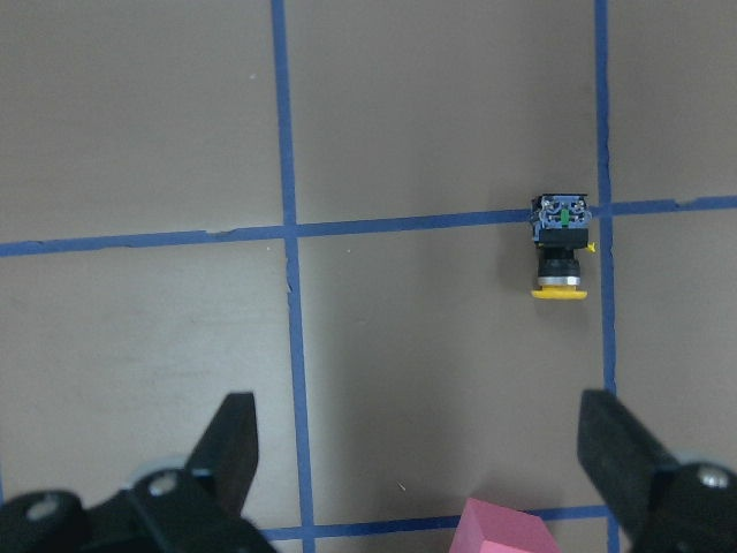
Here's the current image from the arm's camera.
Measured from the camera, the point at 174,469 is 10.8 cm away.
Measured from the camera, the point at 191,290 is 40.4 cm away.
Measured from the camera, the point at 359,125 is 39.7 cm away.
